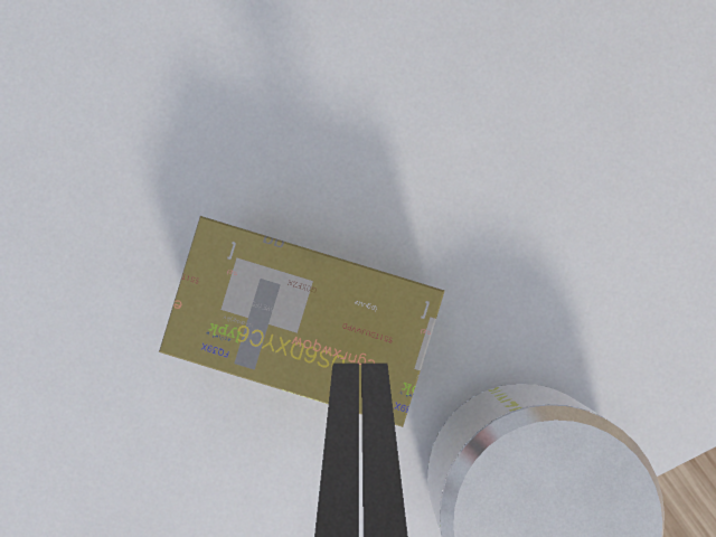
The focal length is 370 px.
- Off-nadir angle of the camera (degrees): 0 degrees
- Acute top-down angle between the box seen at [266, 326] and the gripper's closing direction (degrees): 17 degrees
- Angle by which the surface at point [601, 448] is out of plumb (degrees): 90 degrees
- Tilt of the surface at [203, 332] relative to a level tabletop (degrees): 0 degrees
